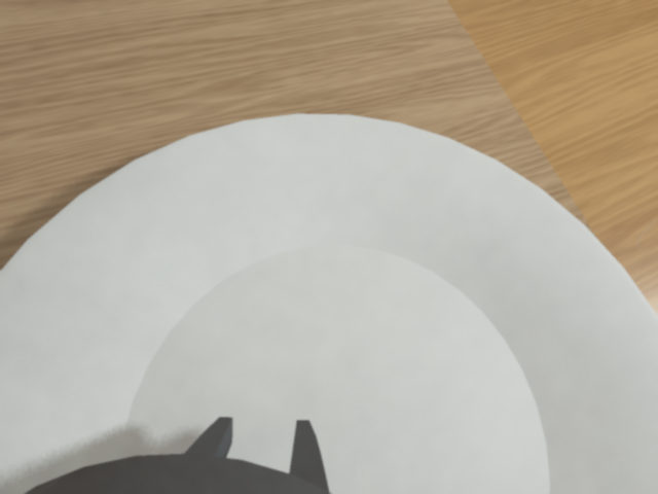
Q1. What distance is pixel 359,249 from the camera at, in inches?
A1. roughly 7 inches

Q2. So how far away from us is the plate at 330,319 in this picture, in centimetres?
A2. roughly 16 centimetres

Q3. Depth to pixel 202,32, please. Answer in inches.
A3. roughly 8 inches

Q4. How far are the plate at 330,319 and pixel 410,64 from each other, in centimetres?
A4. roughly 14 centimetres

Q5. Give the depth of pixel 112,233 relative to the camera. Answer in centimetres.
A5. roughly 15 centimetres

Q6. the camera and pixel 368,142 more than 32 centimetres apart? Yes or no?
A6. no

